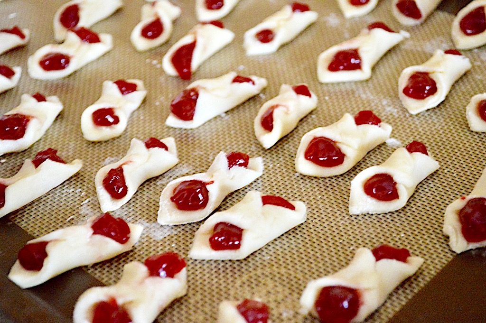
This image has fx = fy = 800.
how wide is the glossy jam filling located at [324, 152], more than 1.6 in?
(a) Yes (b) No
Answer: b
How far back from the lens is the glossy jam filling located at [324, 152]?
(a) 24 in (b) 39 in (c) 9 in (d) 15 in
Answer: d
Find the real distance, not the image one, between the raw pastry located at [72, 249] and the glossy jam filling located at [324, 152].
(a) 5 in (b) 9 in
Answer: a
